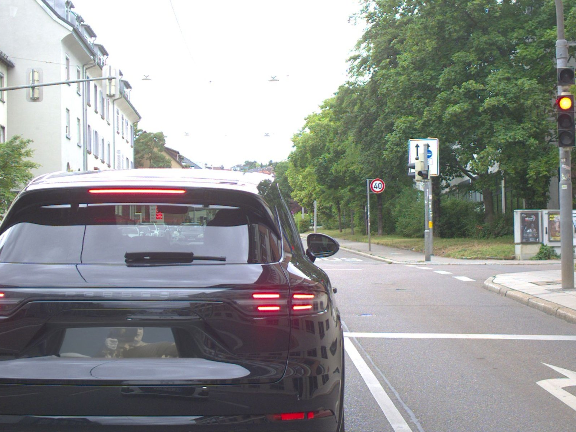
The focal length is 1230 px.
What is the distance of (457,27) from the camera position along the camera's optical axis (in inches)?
1704

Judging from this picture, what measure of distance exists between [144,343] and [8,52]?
60.7 meters

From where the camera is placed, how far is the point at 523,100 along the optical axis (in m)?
40.3

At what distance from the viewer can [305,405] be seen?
211 inches

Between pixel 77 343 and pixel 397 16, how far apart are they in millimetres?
42660

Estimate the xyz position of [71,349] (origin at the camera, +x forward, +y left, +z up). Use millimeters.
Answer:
(4975, 876, -535)

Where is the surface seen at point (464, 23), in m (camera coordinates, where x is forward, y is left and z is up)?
(43.78, -6.26, 6.78)

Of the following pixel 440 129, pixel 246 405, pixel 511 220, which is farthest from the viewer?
pixel 511 220

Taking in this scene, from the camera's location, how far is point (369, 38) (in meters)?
60.8

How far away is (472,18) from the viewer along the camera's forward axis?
42.4 metres

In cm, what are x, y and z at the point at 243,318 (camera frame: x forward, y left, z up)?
(537, 20, -44)

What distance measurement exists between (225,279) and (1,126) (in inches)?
2366

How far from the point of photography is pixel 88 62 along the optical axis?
244 feet

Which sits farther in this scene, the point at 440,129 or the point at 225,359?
the point at 440,129

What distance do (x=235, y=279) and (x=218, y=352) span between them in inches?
12.6

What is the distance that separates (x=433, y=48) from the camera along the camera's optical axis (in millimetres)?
44568

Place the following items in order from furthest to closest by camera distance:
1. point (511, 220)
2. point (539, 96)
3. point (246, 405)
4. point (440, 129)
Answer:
point (511, 220)
point (440, 129)
point (539, 96)
point (246, 405)

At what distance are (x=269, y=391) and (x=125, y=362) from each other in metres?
0.63

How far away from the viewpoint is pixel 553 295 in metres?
18.7

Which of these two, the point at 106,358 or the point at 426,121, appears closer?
the point at 106,358

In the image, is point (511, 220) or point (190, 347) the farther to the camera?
point (511, 220)

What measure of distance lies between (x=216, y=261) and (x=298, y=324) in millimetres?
451

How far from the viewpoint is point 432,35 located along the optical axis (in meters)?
44.1
